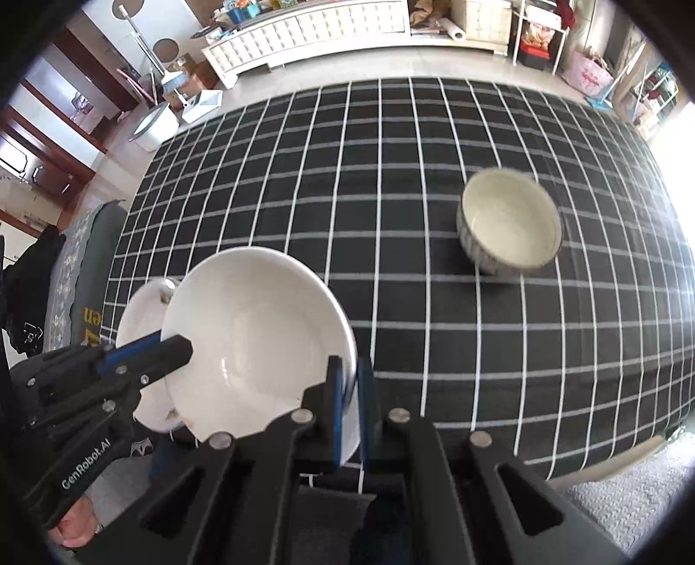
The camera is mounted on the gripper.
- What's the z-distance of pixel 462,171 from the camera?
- 27.1 centimetres
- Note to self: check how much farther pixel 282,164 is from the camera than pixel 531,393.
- 12.4 centimetres
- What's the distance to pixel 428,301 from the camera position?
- 24.6 centimetres
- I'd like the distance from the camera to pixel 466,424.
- 20.9 centimetres
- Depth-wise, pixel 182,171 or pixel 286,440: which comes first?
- pixel 286,440
